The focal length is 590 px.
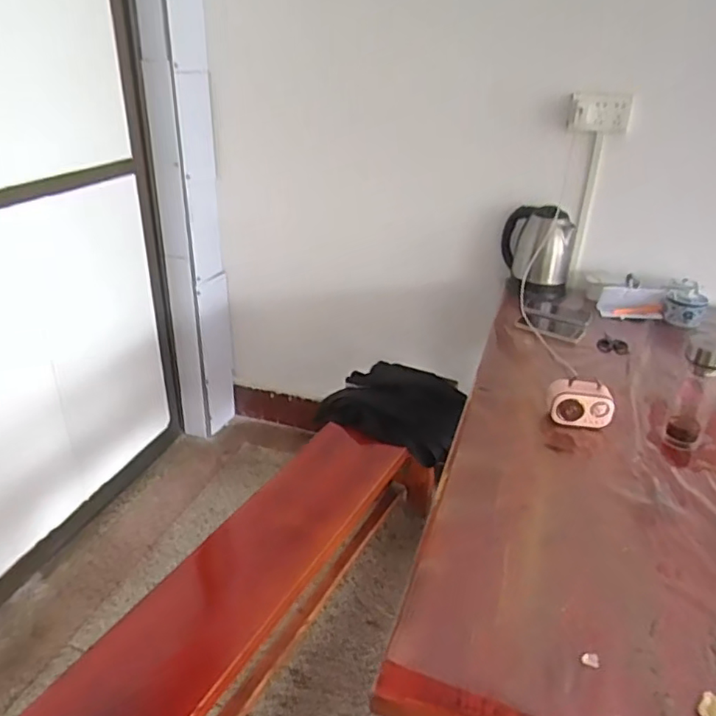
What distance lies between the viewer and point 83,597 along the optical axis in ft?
5.27

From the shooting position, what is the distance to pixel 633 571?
0.80m

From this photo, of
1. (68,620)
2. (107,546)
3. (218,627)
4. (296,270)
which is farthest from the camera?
(296,270)

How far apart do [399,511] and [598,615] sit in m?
1.26

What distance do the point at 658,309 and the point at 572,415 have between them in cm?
66.0

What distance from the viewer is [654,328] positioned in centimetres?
152.6

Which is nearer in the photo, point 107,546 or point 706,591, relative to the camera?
point 706,591

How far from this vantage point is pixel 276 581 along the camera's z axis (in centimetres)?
132.2

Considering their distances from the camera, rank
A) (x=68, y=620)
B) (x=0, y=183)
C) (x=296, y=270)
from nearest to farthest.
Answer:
(x=0, y=183) → (x=68, y=620) → (x=296, y=270)

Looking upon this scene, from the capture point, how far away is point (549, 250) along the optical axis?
1.59 m

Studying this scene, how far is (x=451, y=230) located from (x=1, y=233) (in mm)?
1196

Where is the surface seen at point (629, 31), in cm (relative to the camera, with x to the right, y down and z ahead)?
(60.8, -73.2, 132.4)

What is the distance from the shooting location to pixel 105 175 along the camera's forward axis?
1.66 meters

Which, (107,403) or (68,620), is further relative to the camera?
(107,403)

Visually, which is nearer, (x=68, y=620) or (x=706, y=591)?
(x=706, y=591)

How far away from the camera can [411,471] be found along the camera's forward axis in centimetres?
192.5

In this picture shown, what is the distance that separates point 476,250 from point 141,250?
3.428 feet

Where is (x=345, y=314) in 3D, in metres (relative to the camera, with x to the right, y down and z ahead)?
(-0.044, -0.157, 2.121)

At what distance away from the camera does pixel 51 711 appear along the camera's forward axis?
0.99 metres

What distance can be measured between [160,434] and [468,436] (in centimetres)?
146.3

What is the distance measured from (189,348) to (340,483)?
0.95 metres

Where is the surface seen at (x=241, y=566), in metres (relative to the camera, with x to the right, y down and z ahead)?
(-0.256, 0.458, 1.295)

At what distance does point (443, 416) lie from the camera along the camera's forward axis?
176.3 cm
